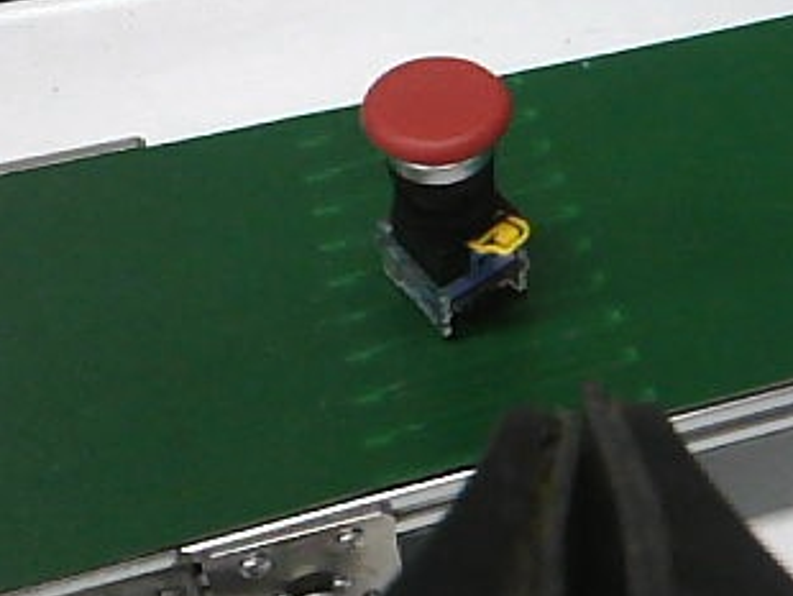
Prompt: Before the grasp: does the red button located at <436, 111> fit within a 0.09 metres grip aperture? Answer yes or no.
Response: yes

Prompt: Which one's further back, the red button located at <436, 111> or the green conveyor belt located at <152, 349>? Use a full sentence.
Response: Of the red button located at <436, 111> and the green conveyor belt located at <152, 349>, the more distant from the viewpoint is the green conveyor belt.

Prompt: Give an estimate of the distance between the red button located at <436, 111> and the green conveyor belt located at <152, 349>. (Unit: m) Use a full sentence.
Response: The 3D distance between the red button located at <436, 111> and the green conveyor belt located at <152, 349> comes to 0.12 metres.

